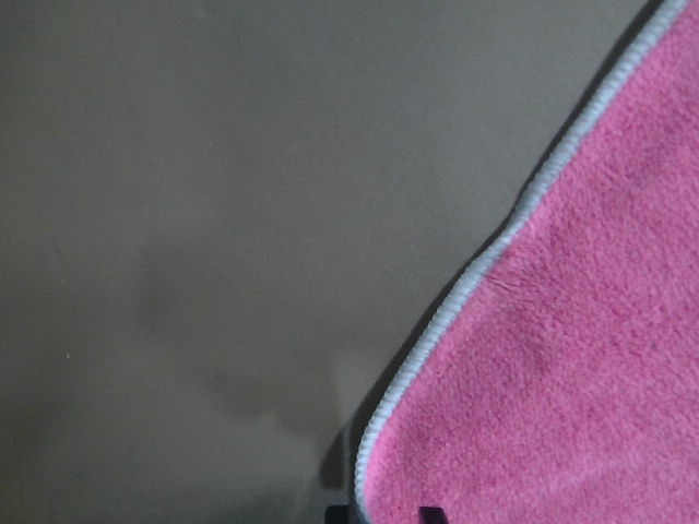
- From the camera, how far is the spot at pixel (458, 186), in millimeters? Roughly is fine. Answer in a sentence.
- From where the picture was taken, the spot at pixel (458, 186) is about 170 millimetres away.
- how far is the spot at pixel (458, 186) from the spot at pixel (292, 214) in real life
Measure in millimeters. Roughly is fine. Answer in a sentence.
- The vector from the spot at pixel (292, 214) to the spot at pixel (458, 186) has a length of 57 millimetres.
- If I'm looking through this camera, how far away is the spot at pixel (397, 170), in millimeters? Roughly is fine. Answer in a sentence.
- The estimated depth of the spot at pixel (397, 170) from the camera is 170 millimetres.
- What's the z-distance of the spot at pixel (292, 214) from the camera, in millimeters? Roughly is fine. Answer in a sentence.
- The spot at pixel (292, 214) is at a depth of 172 millimetres.
